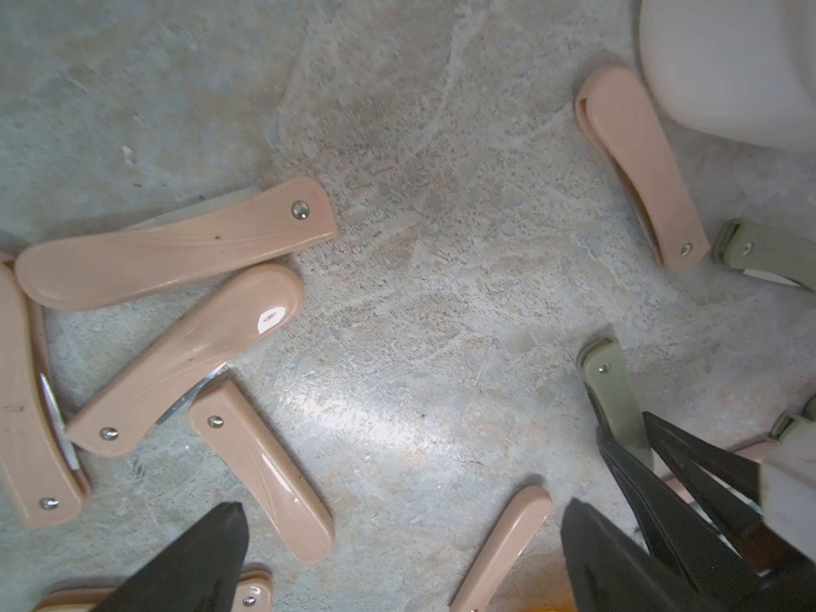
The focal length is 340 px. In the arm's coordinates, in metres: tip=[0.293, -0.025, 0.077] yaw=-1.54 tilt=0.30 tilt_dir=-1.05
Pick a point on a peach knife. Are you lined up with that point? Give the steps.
Peach knife: pixel (83, 273)
Going straight down, the gripper lands at: (368, 390)
Gap right in the picture ≈ -0.086 m
Gap up in the picture ≈ 0.059 m
Picture right, in the arm's axes = (cos(yaw), sin(yaw)) = (cos(-1.54), sin(-1.54)) = (0.031, -1.000)
Picture up, in the arm's axes = (-sin(yaw), cos(yaw)) = (1.000, 0.031)
Move = gap right * picture right + gap up * picture up = -0.086 * (0.031, -1.000) + 0.059 * (1.000, 0.031) = (0.056, 0.088) m
Goal = tip + move = (0.293, -0.025) + (0.056, 0.088) = (0.349, 0.063) m
Length of the move = sqrt(0.056^2 + 0.088^2) = 0.104 m
Lined up (within 0.02 m)? 0.104 >= 0.02, so no
